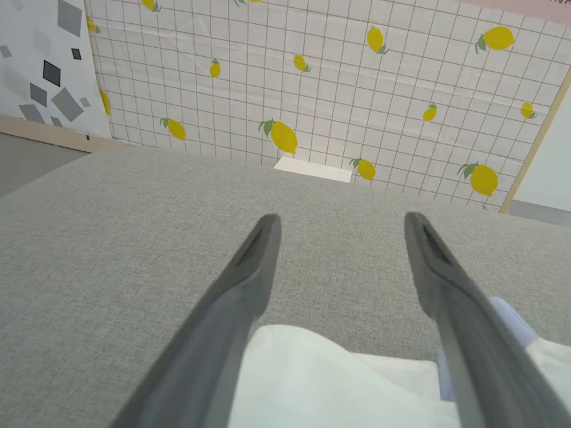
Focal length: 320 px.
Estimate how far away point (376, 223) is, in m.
0.35
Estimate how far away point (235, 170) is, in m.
0.41
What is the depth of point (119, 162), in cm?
40.0
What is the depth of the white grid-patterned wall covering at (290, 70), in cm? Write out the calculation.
True size ≈ 125.7 cm
Edges: (91, 33), (544, 118)
Apparent size = sqrt((544 - 91)^2 + (118 - 33)^2) = 461 px
Distance = focal length * true size / apparent size = 320 * 125.7 / 461 = 87.3 cm
